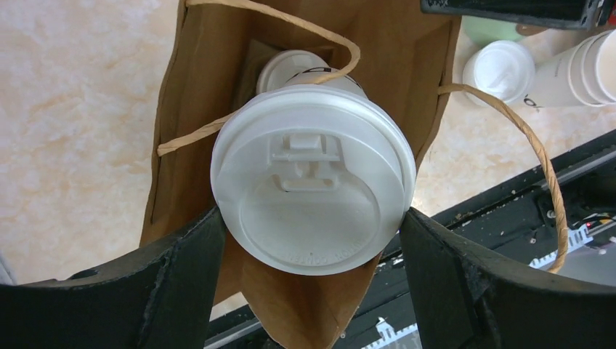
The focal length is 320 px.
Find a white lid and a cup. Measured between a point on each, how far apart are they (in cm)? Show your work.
White lid: at (313, 163), depth ≈ 11.7 cm
Cup: at (499, 68), depth ≈ 46.0 cm
Difference in the image plane ≈ 31.5 cm
Depth difference = 46.0 - 11.7 = 34.3 cm
Distance = √(difference in the image plane² + depth difference²) = √(31.5² + 34.3²) = 46.6 cm
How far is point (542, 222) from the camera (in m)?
0.52
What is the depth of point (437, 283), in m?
0.10
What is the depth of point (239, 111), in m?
0.12
